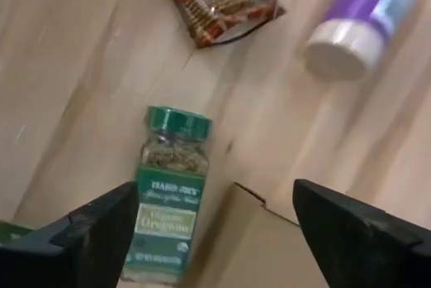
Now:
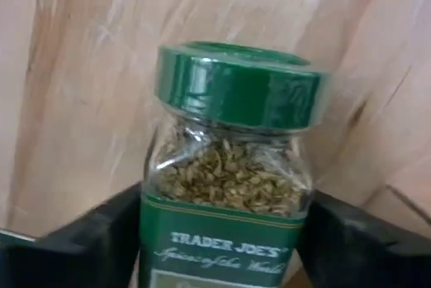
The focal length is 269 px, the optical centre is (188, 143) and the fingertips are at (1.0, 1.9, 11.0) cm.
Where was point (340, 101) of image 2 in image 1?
[221, 140]
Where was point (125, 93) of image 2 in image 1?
[118, 129]
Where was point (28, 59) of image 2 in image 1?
[64, 109]
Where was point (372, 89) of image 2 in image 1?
[235, 137]
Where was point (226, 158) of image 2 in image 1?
[175, 151]
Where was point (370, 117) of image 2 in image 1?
[234, 149]
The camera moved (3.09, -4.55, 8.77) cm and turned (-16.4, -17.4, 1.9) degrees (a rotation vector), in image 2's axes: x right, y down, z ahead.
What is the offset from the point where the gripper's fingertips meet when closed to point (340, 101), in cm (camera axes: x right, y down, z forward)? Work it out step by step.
Match in image 1: (221, 140)
Lens distortion: small
Without the rotation = (221, 140) rotated by (16.4, 17.4, -1.9) degrees = (313, 53)
Parallax in y = 53 - 101 = -48 px
Pixels from centre = 53 - 143 = -90 px
Depth = (focal length * move down - pixels from centre * move ahead) / parallax = (269 * (-4.55) - (-90) * 8.77) / (-48) = (-1223.95 - (-789.3)) / (-48) = -434.65 / (-48) = 9.1 cm
Right of the camera = (x - centre x) * depth / focal length = (340 - 188) * 9.1 / 269 = 5.1 cm
Down from the camera = (y - centre y) * depth / focal length = (101 - 143) * 9.1 / 269 = -1.4 cm
Offset = (right, down, depth) - fingertips = (5.1, -1.4, 9.1) - (1.0, 1.9, 11.0) = (4.1, -3.3, -1.9) cm
Between the fingers? no
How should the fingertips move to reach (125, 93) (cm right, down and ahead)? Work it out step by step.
Match in image 1: (118, 129)
Lens distortion: small
Without the rotation = (118, 129) rotated by (16.4, 17.4, -1.9) degrees = (198, 51)
Parallax in x = 198 - 125 = 73 px
Pixels from centre = 198 - 188 = 10 px
Depth = (focal length * move right - pixels from centre * move ahead) / parallax = (269 * 3.09 - 10 * 8.77) / 73 = (831.21 - 87.7) / 73 = 743.51 / 73 = 10.2 cm
Right of the camera = (x - centre x) * depth / focal length = (125 - 188) * 10.2 / 269 = -2.4 cm
Down from the camera = (y - centre y) * depth / focal length = (93 - 143) * 10.2 / 269 = -1.9 cm
Offset = (right, down, depth) - fingertips = (-2.4, -1.9, 10.2) - (1.0, 1.9, 11.0) = (-3.4, -3.8, -0.8) cm
Between the fingers? no
